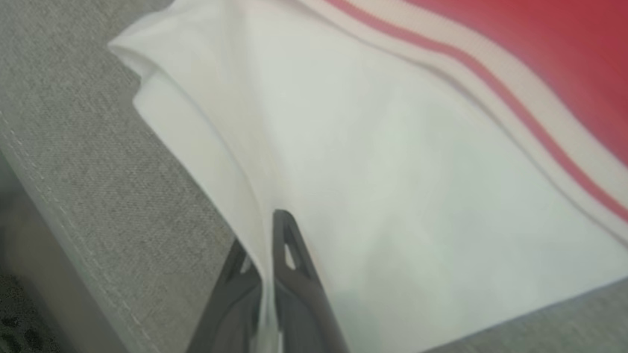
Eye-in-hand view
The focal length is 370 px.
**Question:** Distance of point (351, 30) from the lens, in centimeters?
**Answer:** 11.0

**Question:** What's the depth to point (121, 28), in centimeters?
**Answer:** 11.8

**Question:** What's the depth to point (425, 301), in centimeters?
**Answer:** 10.2

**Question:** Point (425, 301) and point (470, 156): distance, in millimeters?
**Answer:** 40

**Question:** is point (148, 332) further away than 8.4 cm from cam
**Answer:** yes

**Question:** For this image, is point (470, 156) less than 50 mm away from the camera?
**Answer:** no

